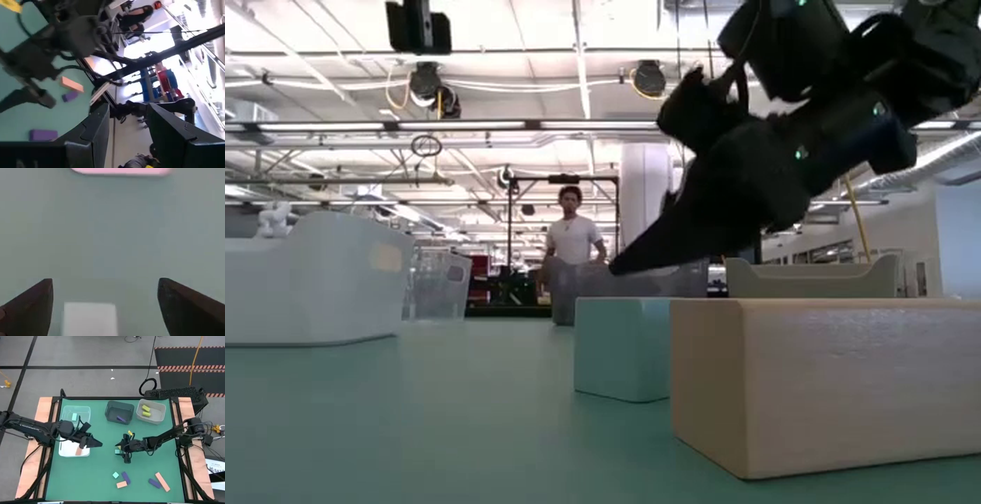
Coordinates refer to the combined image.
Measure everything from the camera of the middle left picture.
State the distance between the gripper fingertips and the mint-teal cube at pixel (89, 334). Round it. That's about 3 cm.
